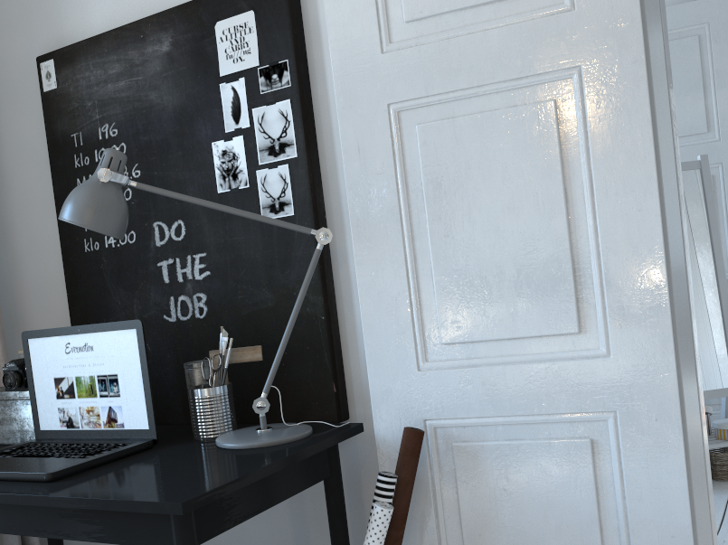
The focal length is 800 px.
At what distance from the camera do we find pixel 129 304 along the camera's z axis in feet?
7.80

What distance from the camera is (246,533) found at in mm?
2287

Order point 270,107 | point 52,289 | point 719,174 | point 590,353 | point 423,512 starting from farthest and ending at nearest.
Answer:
point 719,174, point 52,289, point 270,107, point 423,512, point 590,353

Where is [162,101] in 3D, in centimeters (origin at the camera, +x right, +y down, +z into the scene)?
(-57, -48, 227)

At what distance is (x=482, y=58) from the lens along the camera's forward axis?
1745mm

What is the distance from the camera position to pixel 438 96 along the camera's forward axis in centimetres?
178

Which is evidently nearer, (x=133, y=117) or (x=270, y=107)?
(x=270, y=107)

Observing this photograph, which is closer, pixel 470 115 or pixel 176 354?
pixel 470 115

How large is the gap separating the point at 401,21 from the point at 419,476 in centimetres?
103

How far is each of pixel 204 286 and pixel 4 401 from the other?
648 mm

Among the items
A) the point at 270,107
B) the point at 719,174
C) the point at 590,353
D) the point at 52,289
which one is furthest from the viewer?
the point at 719,174

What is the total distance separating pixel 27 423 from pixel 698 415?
5.68 feet

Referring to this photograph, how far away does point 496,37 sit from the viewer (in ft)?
5.69

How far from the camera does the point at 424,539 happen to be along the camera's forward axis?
1.83 meters

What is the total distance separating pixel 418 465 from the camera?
183cm

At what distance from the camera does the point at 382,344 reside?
6.05ft

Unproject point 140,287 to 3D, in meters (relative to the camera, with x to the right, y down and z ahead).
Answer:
(-0.66, 0.05, 2.35)

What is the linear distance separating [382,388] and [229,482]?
1.61ft

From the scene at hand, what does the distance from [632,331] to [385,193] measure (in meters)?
0.61

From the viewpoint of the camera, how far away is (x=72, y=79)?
8.00ft

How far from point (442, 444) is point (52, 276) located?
149 centimetres

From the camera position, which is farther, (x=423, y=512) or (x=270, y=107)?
(x=270, y=107)

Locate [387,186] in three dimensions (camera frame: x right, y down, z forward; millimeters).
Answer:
(53, -193, 1828)
